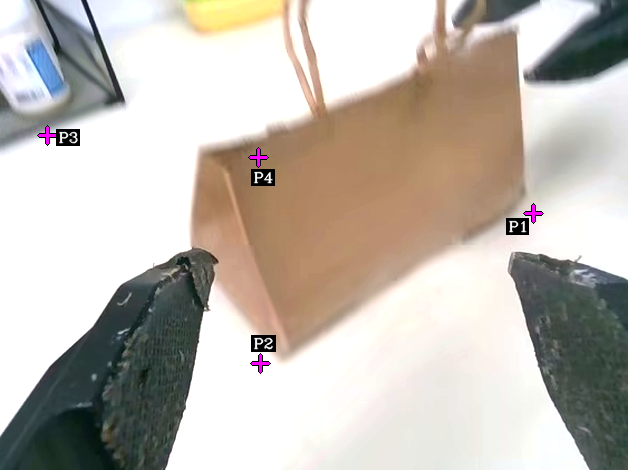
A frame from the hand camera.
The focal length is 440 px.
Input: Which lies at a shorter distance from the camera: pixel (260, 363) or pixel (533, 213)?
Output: pixel (260, 363)
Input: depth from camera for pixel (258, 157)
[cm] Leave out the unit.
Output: 19.0
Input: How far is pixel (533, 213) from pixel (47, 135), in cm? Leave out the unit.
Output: 44.4
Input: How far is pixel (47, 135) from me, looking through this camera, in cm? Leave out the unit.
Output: 42.9
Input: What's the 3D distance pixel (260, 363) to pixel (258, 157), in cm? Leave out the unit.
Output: 12.3
